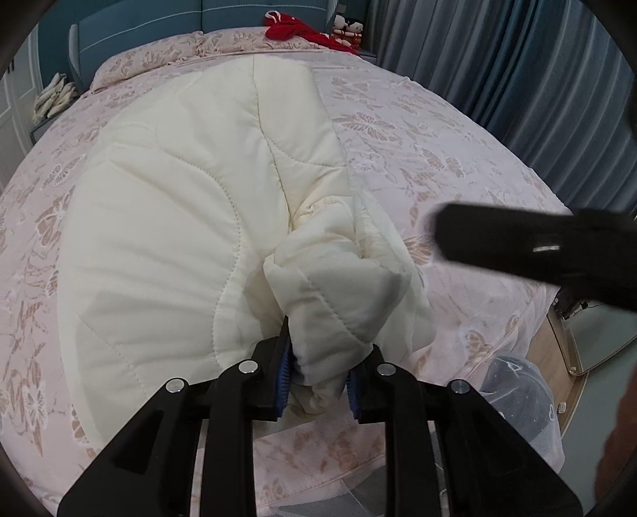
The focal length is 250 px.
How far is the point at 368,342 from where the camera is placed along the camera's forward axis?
89mm

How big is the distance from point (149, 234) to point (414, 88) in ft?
3.56

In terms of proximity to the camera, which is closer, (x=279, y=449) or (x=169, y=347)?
(x=169, y=347)

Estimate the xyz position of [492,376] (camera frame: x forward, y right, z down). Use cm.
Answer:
(17.5, 17.2, 11.8)

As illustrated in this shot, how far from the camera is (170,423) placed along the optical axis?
4.6cm

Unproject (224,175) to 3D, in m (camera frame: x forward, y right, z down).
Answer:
(0.116, -0.049, -0.043)

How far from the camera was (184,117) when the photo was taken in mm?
113

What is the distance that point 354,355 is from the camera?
8.6 centimetres

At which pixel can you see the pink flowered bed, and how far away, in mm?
(418,139), 444 mm

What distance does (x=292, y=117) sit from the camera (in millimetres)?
131

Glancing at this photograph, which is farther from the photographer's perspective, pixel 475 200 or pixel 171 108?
pixel 475 200

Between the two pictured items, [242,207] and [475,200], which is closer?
[242,207]

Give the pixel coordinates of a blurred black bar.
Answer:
(537, 247)

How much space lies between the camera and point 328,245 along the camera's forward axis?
0.10 m

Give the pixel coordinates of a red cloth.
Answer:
(294, 29)

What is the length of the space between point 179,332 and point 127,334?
26 millimetres

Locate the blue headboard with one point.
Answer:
(179, 24)

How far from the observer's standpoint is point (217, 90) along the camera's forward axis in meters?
0.12

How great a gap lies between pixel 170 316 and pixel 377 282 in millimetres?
89

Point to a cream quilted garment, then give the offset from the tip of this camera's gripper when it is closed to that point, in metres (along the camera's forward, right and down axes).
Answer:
(179, 238), offset (-0.027, -0.067, -0.044)

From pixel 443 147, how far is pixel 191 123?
19.98 inches

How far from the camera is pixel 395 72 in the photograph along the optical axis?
1.38 metres
